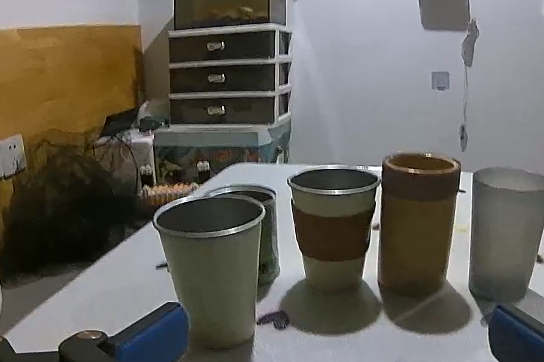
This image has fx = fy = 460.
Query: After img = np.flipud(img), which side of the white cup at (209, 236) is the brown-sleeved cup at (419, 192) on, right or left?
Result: right
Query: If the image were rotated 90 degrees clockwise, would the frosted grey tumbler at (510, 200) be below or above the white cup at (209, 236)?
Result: below
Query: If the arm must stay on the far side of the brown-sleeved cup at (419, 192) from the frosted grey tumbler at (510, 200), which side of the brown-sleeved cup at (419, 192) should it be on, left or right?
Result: left
